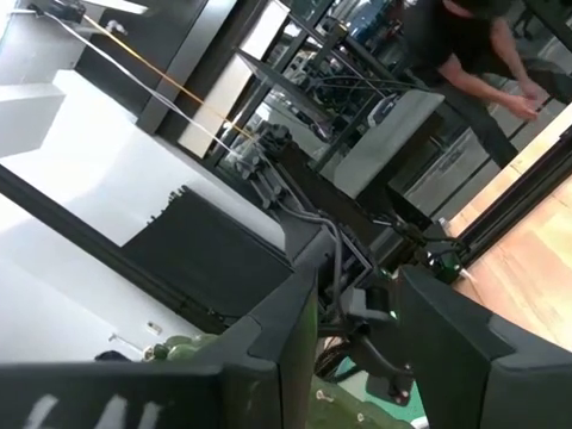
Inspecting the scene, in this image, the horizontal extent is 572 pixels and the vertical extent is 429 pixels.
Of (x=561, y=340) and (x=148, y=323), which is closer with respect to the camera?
(x=561, y=340)

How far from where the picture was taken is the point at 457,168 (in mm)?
3237

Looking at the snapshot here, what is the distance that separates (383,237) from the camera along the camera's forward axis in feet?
2.18

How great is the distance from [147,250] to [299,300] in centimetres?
363.4

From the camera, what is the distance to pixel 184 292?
79.8 cm

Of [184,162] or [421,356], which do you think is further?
[184,162]

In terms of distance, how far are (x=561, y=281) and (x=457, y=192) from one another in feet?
8.94

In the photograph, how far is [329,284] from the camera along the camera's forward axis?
414 millimetres

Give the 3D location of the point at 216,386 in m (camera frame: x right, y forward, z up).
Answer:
(-0.006, 0.035, -0.015)

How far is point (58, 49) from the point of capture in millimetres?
3650

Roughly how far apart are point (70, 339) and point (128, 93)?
225.9 centimetres

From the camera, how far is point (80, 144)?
12.411 ft

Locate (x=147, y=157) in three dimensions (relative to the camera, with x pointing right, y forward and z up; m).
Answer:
(-1.327, 3.878, 0.548)

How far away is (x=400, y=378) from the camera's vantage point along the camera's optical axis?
393mm

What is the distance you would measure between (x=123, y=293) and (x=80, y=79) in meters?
2.13

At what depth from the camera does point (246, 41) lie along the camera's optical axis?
142.89 inches

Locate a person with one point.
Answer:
(479, 54)

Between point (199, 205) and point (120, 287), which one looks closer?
point (120, 287)
